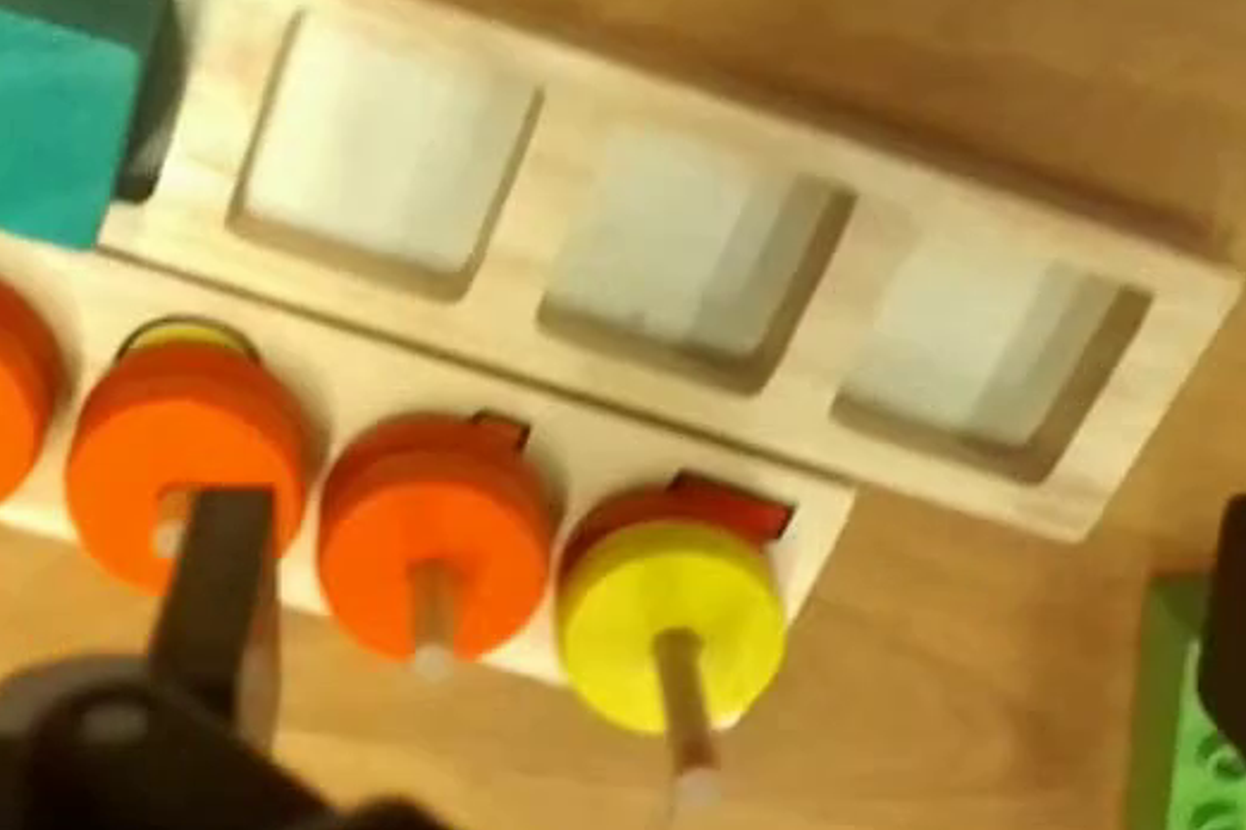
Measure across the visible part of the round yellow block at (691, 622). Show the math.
True size ≈ 3.6 cm
Edge pixels: (558, 640), (781, 611)
Apparent size = √((781 − 558)² + (640 − 611)²) = 225 px
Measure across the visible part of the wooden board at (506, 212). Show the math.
True size ≈ 5.3 cm
Edge pixels: (458, 355), (564, 45)
Apparent size = √((564 − 458)² + (355 − 45)²) = 328 px
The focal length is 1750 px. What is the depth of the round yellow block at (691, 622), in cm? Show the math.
Depth = focal length × true size ÷ apparent size = 1750 × 3.6 ÷ 225 = 28.0 cm
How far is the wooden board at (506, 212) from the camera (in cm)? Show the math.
Depth = focal length × true size ÷ apparent size = 1750 × 5.3 ÷ 328 = 28.3 cm
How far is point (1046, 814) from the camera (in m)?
0.335
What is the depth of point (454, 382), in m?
0.282
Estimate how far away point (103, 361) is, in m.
0.280
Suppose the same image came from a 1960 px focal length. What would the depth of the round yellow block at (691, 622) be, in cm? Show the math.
Depth = focal length × true size ÷ apparent size = 1960 × 3.6 ÷ 225 = 31.4 cm
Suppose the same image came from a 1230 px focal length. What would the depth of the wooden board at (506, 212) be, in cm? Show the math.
Depth = focal length × true size ÷ apparent size = 1230 × 5.3 ÷ 328 = 19.9 cm
